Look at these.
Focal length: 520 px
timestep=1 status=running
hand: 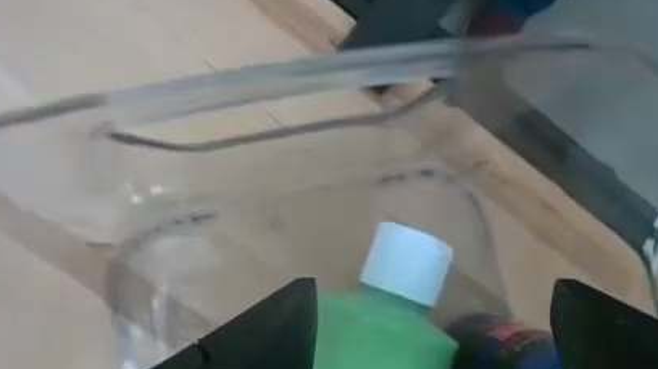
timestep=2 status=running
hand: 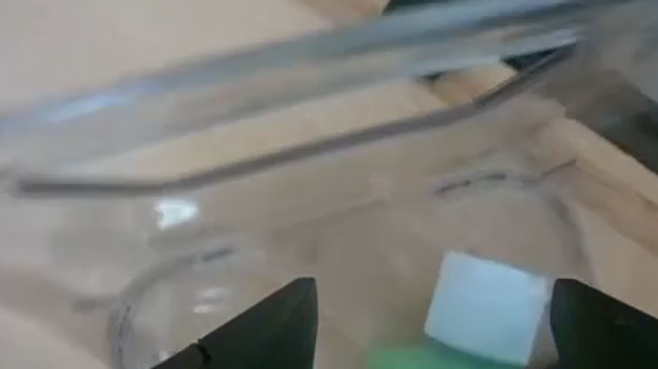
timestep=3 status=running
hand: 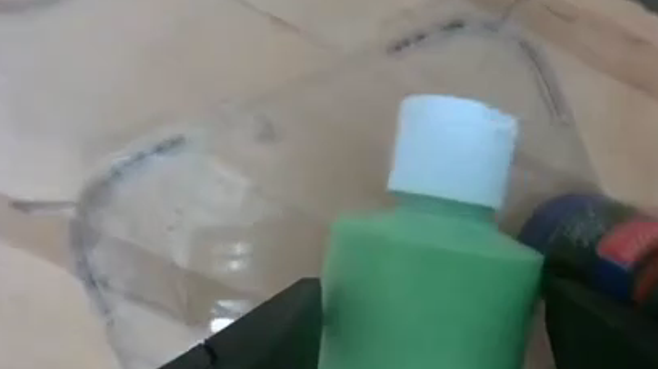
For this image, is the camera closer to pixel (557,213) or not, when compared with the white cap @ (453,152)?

no

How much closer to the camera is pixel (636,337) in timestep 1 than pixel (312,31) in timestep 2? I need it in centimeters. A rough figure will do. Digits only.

9

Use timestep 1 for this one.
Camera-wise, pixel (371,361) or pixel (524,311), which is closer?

pixel (371,361)

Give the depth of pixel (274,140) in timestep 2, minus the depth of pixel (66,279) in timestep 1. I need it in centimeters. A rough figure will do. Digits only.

-3

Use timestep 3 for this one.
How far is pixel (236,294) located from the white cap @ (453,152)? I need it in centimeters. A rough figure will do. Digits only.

8

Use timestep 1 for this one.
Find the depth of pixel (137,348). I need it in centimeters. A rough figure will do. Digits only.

19

